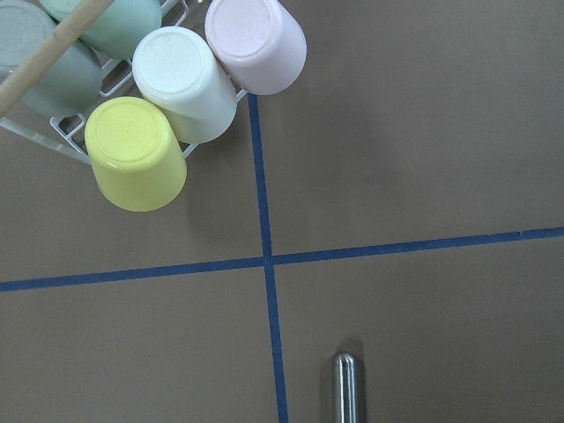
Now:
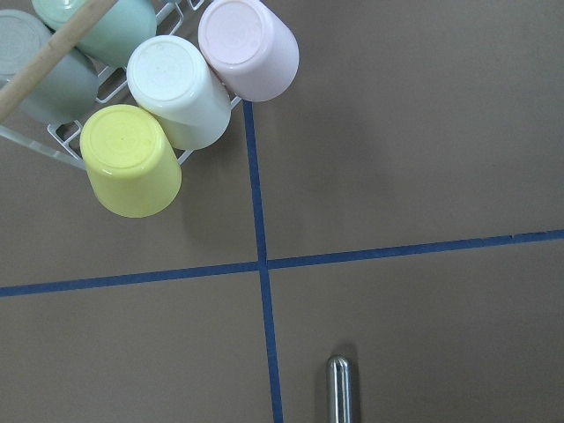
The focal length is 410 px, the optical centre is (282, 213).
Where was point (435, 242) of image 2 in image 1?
[442, 239]
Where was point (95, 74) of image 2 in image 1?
[99, 66]
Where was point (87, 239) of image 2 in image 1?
[90, 234]
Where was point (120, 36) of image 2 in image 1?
[124, 28]
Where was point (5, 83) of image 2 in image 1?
[8, 74]
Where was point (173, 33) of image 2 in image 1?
[178, 24]
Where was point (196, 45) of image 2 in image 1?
[203, 36]
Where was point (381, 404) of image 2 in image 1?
[386, 401]
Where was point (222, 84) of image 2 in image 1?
[228, 76]
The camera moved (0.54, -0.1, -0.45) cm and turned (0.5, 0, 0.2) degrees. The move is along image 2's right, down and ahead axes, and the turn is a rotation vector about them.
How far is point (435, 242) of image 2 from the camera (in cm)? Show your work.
Match in image 1: (442, 239)
Lens distortion: small
Corrected for the turn = (442, 239) rotated by (-0.5, 0, -0.2) degrees = (442, 242)
Shift in x = 442 - 435 = 7 px, too small to triangulate
Depth by eye ≈ 43.3 cm
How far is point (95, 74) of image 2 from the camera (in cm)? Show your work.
Match in image 1: (99, 66)
Lens distortion: small
Corrected for the turn = (99, 66) rotated by (-0.5, 0, -0.2) degrees = (99, 71)
Shift in x = 99 - 95 = 4 px, too small to triangulate
Depth by eye ≈ 37.6 cm
